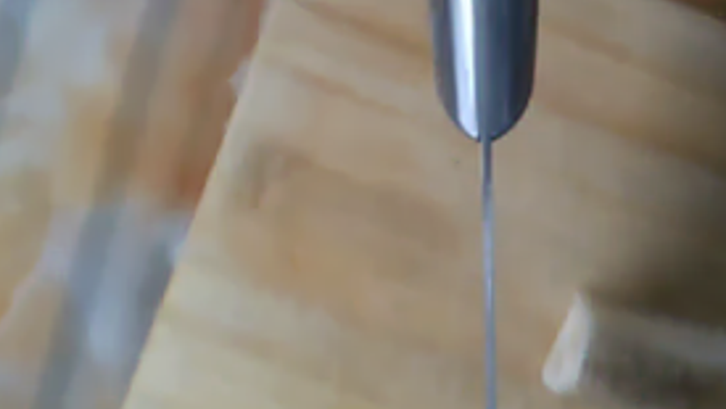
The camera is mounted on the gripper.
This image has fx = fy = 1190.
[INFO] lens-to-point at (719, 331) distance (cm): 34
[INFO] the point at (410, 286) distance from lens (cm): 35
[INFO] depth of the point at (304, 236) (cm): 35
